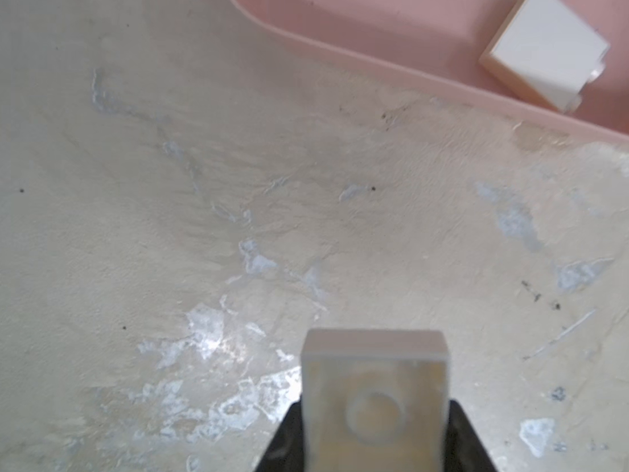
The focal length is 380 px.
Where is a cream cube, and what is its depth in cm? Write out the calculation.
Pixel: (376, 374)
Endpoints: (302, 407), (447, 409)
Size in pixels = sqrt((447 - 302)^2 + (409 - 407)^2) = 145 px
Actual size ≈ 3.1 cm
Distance = focal length * actual size / size in pixels = 380 * 3.1 / 145 = 8.1 cm
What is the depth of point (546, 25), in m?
0.150
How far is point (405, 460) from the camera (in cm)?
8.2
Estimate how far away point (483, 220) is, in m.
0.170
